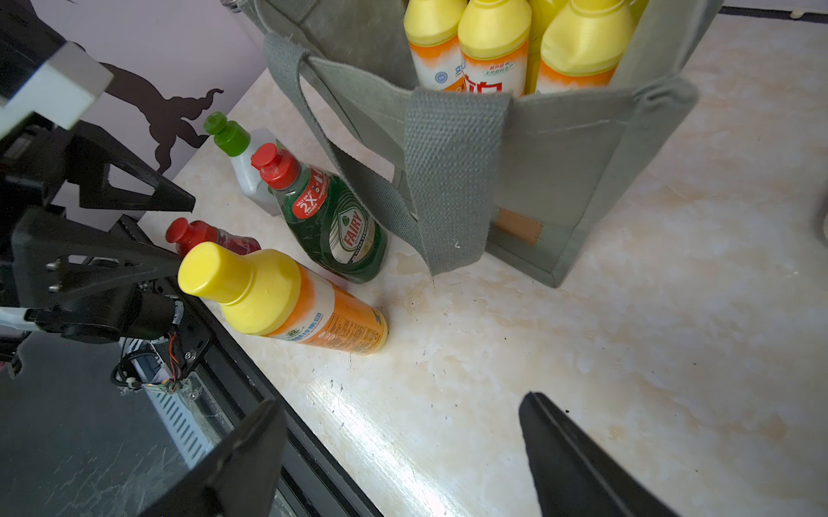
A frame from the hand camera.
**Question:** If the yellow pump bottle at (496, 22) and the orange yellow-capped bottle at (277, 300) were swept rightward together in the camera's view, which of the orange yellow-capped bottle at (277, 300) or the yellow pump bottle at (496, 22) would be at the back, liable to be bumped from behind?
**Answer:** The orange yellow-capped bottle.

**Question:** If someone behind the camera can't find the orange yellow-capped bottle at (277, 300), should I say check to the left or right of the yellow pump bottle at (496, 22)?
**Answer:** Left.

